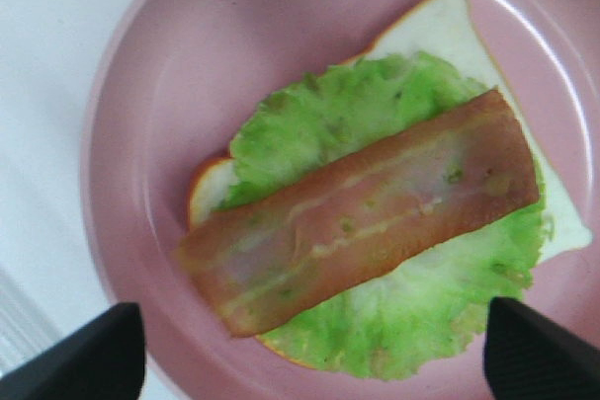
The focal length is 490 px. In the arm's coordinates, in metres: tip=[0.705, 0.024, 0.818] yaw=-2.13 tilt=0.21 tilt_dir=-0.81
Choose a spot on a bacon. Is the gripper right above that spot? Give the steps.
Bacon: at (264, 260)
Where the gripper would land: (304, 278)
Gap right in the image ≈ -0.014 m
Gap up in the image ≈ 0.007 m
Image right, in the arm's axes = (cos(yaw), sin(yaw)) = (cos(-2.13), sin(-2.13)) = (-0.531, -0.848)
Image up, in the arm's axes = (-sin(yaw), cos(yaw)) = (0.848, -0.531)
Move = gap right × image right + gap up × image up = -0.014 × (-0.531, -0.848) + 0.007 × (0.848, -0.531) = (0.013, 0.008) m
Target = tip + move = (0.705, 0.024) + (0.013, 0.008) = (0.718, 0.032) m
Length of the move = √(0.013² + 0.008²) = 0.015 m
Lined up (within 0.02 m)? 0.015 < 0.02, so yes
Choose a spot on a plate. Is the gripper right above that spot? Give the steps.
Plate: at (194, 57)
Where the gripper would land: (304, 278)
Gap right in the image ≈ -0.040 m
Gap up in the image ≈ 0.075 m
Image right, in the arm's axes = (cos(yaw), sin(yaw)) = (cos(-2.13), sin(-2.13)) = (-0.531, -0.848)
Image up, in the arm's axes = (-sin(yaw), cos(yaw)) = (0.848, -0.531)
Move = gap right × image right + gap up × image up = -0.040 × (-0.531, -0.848) + 0.075 × (0.848, -0.531) = (0.085, -0.006) m
Target = tip + move = (0.705, 0.024) + (0.085, -0.006) = (0.790, 0.018) m
Length of the move = √(0.085² + (-0.006)²) = 0.085 m
Lined up (within 0.02 m)? 0.085 ≥ 0.02, so no
